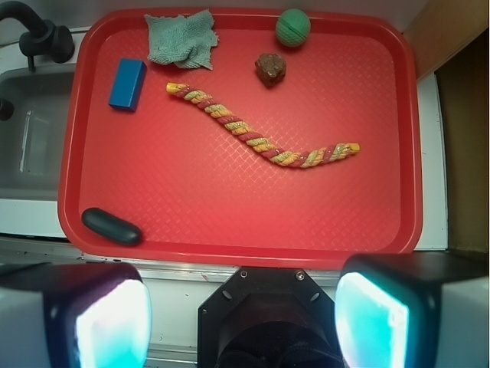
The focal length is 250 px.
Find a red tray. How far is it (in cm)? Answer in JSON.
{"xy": [230, 249], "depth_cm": 31.1}
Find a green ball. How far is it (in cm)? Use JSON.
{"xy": [293, 27], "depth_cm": 30.9}
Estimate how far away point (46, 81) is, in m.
0.346
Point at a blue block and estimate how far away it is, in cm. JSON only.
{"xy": [127, 83], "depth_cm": 32.5}
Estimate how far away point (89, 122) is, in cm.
33.3
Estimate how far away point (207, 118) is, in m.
0.331
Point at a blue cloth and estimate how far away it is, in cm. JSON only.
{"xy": [182, 38], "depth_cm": 32.7}
